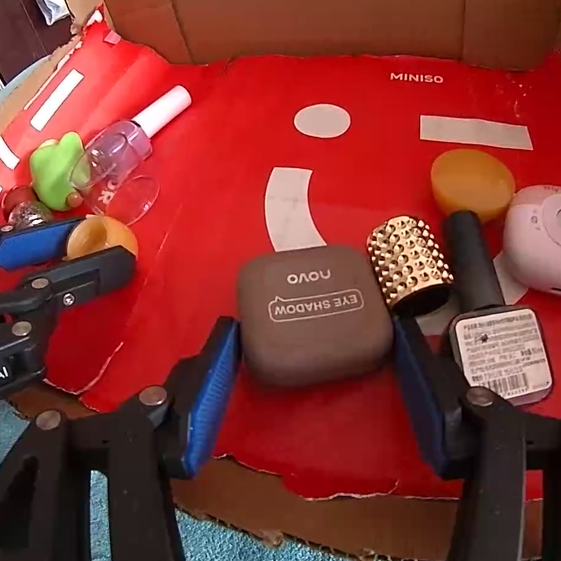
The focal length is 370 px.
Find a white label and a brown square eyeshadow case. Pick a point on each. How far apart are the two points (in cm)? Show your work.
White label: at (497, 338), depth ≈ 10.3 cm
Brown square eyeshadow case: at (311, 320), depth ≈ 10.8 cm
Difference across the image ≈ 5.8 cm
Depth difference = 10.8 − 10.3 = 0.5 cm
Total distance = √(difference across the image² + depth difference²) = √(5.8² + 0.5²) = 5.8 cm
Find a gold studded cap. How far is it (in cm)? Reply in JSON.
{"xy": [409, 265], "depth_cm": 11.9}
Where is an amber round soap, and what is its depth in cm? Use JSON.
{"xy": [472, 179], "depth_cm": 14.7}
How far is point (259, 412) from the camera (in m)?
0.117
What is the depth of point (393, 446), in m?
0.105
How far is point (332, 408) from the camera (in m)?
0.116
